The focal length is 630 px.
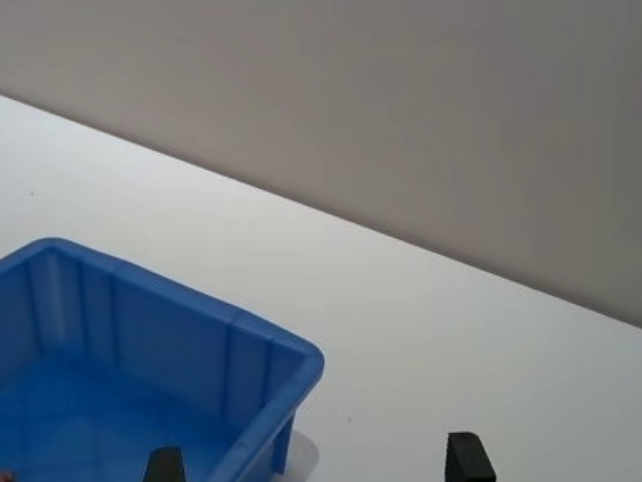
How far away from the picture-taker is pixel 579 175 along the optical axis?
473 mm

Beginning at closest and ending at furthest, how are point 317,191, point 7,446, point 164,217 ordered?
point 7,446 → point 164,217 → point 317,191

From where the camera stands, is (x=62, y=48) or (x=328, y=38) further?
(x=62, y=48)

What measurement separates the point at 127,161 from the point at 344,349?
0.312 m

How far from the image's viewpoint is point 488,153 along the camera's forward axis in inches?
19.57

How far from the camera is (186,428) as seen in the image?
0.333 m

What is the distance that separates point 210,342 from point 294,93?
293 mm

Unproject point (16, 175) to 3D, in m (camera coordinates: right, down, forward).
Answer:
(-0.268, -0.057, 0.546)

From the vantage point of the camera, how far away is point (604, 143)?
45.7 cm

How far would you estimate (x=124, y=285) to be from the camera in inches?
12.97

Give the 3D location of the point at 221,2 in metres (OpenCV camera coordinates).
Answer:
(-0.085, -0.200, 0.544)

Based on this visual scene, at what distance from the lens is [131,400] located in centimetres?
34.3

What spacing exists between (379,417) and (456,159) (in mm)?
233

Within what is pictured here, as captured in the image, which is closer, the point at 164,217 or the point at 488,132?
the point at 488,132

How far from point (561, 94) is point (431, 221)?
5.61 inches

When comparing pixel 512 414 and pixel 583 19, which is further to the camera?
pixel 583 19

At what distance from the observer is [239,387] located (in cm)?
32.5

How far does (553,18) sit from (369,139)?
0.537 ft

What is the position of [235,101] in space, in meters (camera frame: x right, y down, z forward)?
(-0.078, -0.126, 0.577)

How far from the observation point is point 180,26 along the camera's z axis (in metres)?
0.571

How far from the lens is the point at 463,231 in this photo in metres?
0.532

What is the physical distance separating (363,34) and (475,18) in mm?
87

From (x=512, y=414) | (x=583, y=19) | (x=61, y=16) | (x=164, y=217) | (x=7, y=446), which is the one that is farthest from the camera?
(x=61, y=16)
